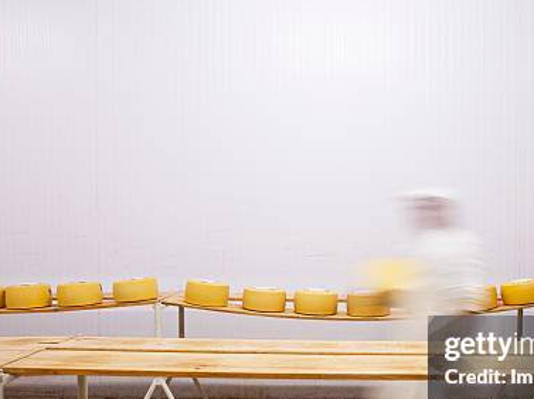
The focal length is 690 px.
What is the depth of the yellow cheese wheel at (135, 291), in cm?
509.0
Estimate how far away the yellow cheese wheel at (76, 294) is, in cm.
509.0
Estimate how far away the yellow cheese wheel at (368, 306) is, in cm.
506.2
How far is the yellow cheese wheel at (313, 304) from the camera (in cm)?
505.7
